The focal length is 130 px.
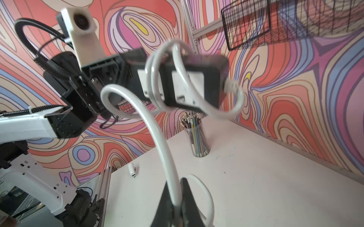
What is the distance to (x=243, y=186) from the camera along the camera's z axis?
40.5 cm

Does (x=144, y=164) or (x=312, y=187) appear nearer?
(x=312, y=187)

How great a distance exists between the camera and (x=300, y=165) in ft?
1.301

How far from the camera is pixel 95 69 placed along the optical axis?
0.598 feet

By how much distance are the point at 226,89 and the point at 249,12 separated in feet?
1.430

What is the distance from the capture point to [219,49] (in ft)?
2.039

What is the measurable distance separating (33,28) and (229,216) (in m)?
0.938

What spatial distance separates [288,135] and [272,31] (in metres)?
0.351

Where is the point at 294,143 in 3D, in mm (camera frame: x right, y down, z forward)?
(441, 106, 474)

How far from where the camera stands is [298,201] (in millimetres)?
329

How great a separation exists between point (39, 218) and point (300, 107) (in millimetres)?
1190

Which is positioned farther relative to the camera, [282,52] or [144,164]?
[144,164]

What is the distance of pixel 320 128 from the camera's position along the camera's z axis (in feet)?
1.262

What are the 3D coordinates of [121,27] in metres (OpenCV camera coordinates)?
(-0.260, -0.381, 0.605)

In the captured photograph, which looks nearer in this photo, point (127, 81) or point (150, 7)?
point (127, 81)

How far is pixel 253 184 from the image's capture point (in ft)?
1.310

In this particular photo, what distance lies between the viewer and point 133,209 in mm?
477
